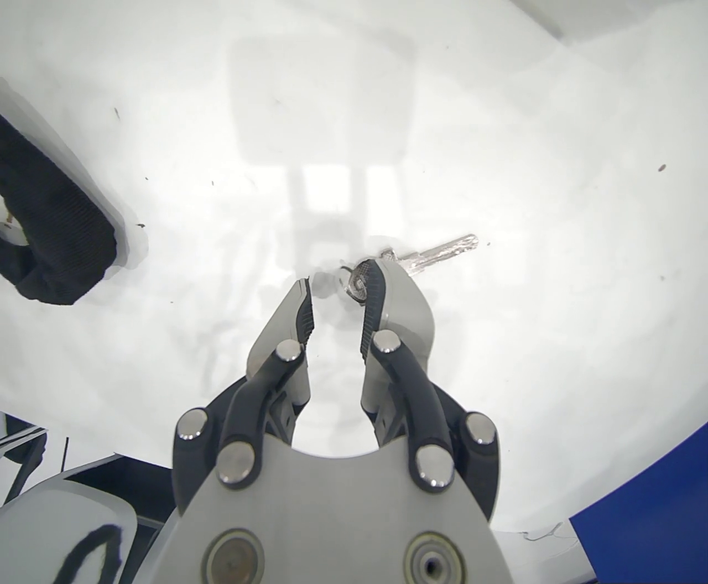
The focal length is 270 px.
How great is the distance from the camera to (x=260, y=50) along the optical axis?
0.303 feet

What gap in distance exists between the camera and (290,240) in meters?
0.127

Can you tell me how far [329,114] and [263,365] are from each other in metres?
0.096

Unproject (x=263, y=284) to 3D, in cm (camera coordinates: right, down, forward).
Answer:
(-4.2, 0.2, 13.8)

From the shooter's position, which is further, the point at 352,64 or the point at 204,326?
the point at 204,326

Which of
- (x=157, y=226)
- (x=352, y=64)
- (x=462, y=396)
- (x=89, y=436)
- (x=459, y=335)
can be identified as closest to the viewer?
(x=352, y=64)

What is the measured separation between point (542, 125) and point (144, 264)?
19.5 centimetres

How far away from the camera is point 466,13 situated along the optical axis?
0.085 meters

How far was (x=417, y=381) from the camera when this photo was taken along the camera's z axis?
0.075 meters

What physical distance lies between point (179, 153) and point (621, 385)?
11.78 inches

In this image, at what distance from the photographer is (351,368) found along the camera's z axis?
0.538ft

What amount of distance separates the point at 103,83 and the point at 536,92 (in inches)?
6.75

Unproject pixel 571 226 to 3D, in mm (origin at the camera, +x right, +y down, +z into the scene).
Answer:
(108, -26, 119)

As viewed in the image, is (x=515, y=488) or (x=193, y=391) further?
(x=515, y=488)

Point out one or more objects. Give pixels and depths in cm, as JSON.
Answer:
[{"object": "silver key", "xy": [441, 253], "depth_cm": 12.6}]

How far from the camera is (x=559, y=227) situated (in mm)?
119

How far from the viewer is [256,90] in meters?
0.099

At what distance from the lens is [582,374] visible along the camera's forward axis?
162 mm
